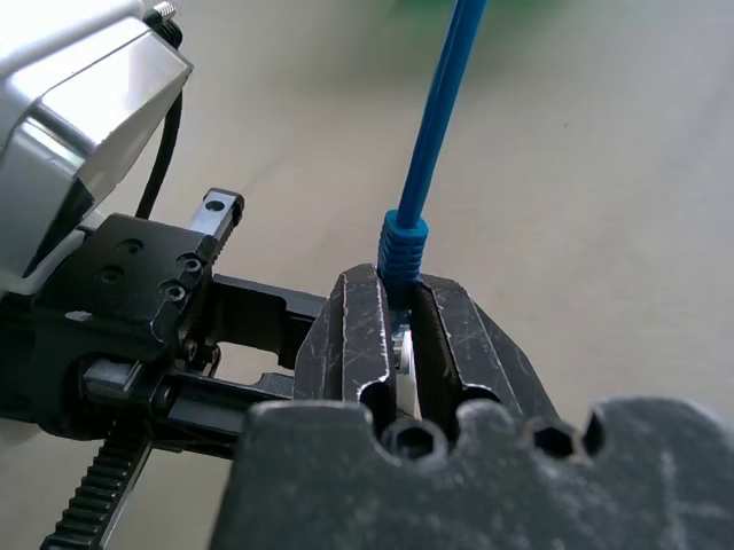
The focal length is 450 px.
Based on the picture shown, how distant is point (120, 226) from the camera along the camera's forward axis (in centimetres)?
11.0

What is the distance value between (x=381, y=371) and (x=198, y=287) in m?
0.06

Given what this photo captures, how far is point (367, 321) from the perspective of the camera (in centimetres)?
7.4

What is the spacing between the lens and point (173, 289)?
100mm

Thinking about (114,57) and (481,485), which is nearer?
(481,485)

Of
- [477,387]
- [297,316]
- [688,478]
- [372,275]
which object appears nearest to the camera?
[688,478]

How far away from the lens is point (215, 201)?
127 millimetres

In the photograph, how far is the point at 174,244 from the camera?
0.360 feet

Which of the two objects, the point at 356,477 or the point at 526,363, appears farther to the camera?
the point at 526,363

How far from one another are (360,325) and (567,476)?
0.04 metres

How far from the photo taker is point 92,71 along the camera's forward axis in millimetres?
71

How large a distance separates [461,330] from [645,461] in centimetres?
3.3

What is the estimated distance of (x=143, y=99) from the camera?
75 mm

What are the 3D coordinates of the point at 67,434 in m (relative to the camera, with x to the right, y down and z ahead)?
(-0.066, 0.036, 0.101)

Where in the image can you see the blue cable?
(445, 109)

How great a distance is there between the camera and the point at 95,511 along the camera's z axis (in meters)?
0.10

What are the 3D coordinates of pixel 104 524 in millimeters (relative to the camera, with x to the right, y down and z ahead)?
(-54, 52, 95)
